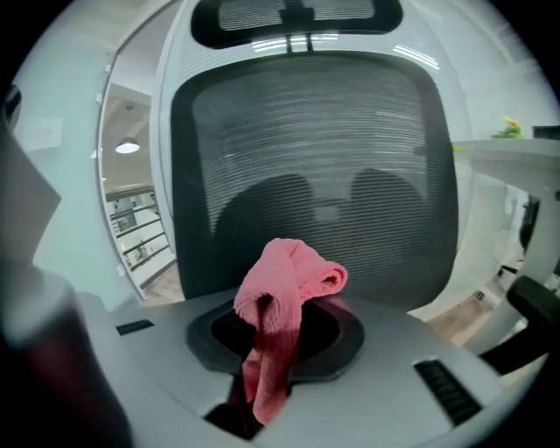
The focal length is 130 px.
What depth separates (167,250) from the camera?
4.421 ft

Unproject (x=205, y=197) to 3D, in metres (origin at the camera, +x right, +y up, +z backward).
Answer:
(-0.113, 0.035, -0.181)

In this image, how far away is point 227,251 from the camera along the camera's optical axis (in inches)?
6.19

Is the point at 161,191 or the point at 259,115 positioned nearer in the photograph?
the point at 259,115

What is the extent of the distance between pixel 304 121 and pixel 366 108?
0.10 m

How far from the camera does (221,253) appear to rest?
16.1 centimetres

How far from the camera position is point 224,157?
0.592ft

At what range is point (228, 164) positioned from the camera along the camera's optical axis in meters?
0.18

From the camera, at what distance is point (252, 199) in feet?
0.52

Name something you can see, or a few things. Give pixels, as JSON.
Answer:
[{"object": "bunched cloth", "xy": [284, 294]}]

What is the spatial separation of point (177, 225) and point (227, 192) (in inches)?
3.51

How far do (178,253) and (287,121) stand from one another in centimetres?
24.8

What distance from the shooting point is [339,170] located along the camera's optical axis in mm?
151

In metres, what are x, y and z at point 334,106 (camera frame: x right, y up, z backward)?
(0.081, 0.173, -0.154)

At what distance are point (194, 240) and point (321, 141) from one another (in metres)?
0.22

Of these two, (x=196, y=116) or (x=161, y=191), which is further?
(x=161, y=191)

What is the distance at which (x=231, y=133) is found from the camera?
17.7 centimetres
